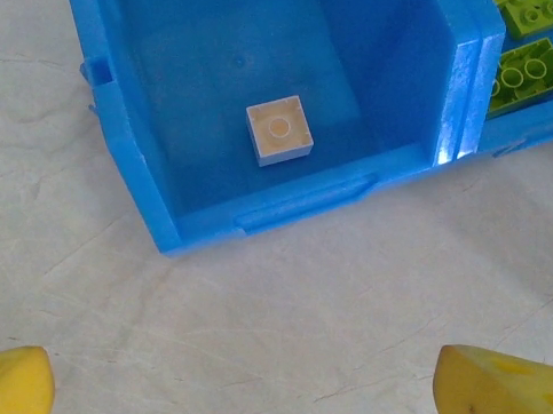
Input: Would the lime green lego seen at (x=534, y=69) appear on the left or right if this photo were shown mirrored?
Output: left
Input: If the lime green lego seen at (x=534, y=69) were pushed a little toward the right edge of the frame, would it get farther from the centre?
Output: yes
